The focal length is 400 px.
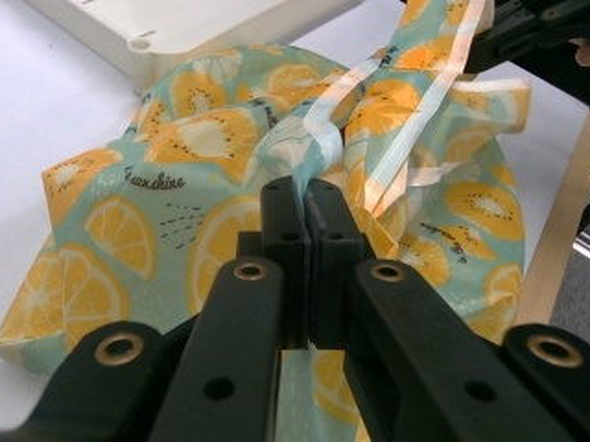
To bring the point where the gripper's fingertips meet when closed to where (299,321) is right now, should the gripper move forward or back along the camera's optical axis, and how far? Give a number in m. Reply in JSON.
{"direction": "back", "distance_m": 0.020}

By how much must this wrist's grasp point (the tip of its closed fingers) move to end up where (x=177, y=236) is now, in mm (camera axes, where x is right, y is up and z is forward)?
(-41, -10, 37)

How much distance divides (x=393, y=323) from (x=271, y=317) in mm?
19

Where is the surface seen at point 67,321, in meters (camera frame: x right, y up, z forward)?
(-0.093, -0.041, 0.157)

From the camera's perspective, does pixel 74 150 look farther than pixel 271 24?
No

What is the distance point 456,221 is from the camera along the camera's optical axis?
0.677ft

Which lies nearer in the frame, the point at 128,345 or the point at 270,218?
the point at 128,345

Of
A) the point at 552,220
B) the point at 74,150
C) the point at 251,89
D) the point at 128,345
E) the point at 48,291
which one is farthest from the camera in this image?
the point at 552,220

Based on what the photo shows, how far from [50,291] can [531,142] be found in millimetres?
400

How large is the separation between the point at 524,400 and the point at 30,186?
0.832 feet

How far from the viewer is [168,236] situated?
14.5 cm

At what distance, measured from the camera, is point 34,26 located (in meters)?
0.30

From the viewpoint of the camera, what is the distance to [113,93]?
28.2 centimetres

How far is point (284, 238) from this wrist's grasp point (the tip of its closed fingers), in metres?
0.02

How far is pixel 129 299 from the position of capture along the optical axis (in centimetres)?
15.1

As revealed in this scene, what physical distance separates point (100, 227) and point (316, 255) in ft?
0.34

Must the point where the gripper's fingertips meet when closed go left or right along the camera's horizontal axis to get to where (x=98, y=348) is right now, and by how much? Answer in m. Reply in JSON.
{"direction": "left", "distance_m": 0.027}

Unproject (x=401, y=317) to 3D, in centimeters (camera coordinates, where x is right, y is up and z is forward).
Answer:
(1.7, -1.5, 6.5)

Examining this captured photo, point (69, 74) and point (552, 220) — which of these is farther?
point (552, 220)

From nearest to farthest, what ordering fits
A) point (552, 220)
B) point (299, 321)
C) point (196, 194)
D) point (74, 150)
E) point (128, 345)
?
point (128, 345), point (299, 321), point (196, 194), point (74, 150), point (552, 220)

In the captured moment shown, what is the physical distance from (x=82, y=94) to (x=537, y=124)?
40.3 cm

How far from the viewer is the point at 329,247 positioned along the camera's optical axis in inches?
3.32

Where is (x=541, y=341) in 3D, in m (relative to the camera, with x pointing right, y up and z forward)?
(0.037, -0.018, 0.063)

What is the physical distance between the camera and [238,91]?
26.3cm

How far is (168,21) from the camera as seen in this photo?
0.34 metres

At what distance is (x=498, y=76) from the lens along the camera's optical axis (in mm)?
425
